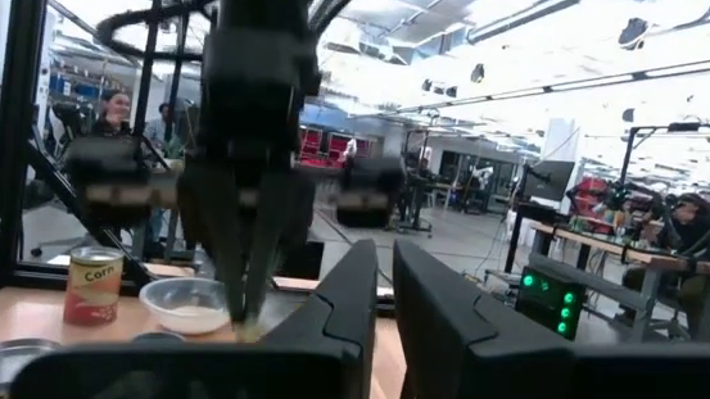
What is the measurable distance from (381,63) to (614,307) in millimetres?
3745

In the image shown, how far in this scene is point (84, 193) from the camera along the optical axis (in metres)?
0.214

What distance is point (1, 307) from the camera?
589 mm

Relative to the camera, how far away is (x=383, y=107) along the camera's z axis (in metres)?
5.486

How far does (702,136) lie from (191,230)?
14.456ft

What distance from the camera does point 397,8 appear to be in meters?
5.083

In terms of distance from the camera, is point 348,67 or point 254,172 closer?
point 254,172

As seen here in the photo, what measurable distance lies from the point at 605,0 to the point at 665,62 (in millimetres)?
1649

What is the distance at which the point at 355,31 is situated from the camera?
531.7 centimetres

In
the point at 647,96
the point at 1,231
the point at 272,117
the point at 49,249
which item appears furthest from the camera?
the point at 647,96

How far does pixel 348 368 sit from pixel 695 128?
4513 millimetres

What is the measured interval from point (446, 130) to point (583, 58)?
178.6 cm

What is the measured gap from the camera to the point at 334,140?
17.765 feet

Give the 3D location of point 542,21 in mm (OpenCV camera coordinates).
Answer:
(2023, -1930, 4480)

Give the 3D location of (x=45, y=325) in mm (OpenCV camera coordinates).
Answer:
(-423, 172, 557)

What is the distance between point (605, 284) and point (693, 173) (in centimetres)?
130.2

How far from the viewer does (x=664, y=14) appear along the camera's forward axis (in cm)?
360.0

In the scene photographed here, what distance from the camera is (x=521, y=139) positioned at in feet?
17.860

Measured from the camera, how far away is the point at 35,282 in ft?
2.190

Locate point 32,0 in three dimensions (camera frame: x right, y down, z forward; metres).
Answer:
(-0.482, -0.298, 0.600)

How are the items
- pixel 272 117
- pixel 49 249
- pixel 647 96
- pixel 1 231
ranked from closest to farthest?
pixel 272 117 < pixel 1 231 < pixel 49 249 < pixel 647 96
